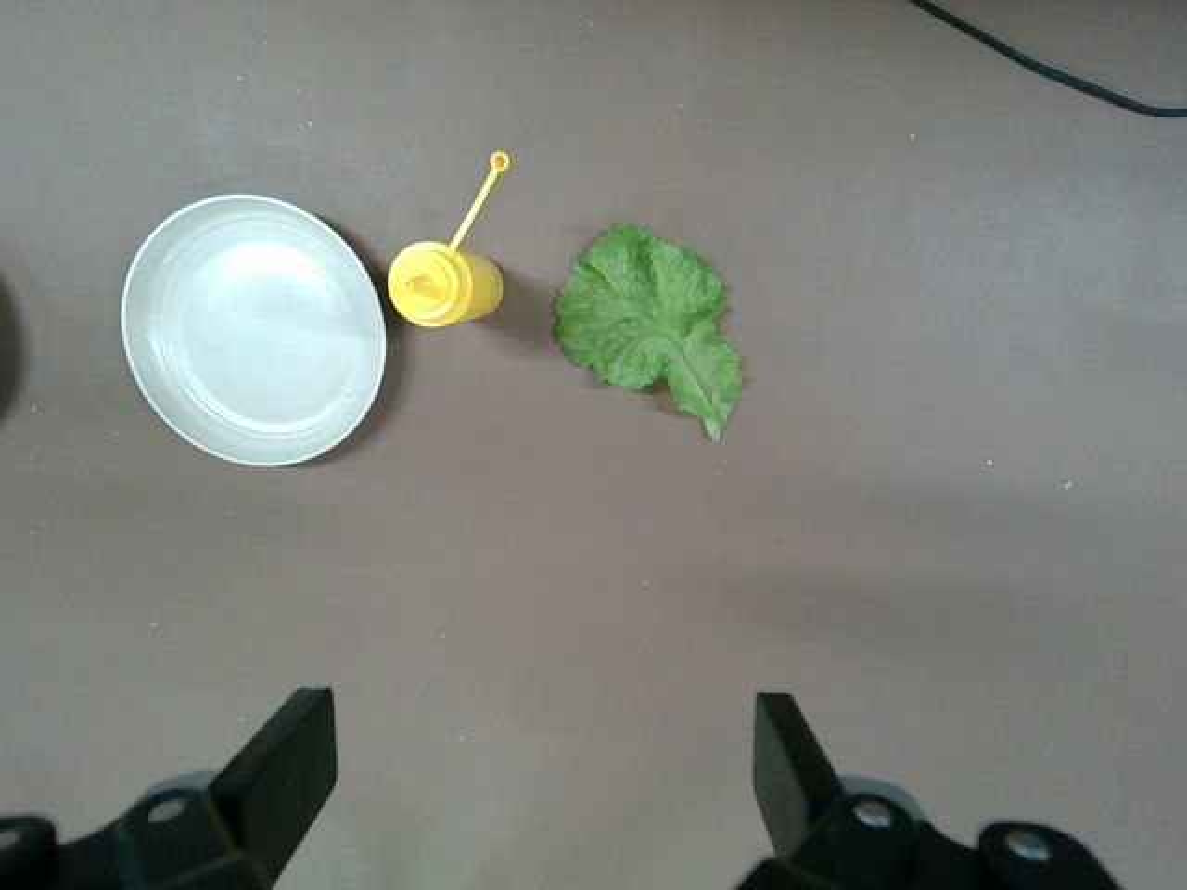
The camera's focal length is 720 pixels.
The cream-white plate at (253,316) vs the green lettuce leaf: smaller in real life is the green lettuce leaf.
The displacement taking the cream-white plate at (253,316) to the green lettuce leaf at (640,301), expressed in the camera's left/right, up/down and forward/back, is 292 millimetres to the right, 6 millimetres up and 21 millimetres back.
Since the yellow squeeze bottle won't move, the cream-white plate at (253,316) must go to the right in the image to meet it.
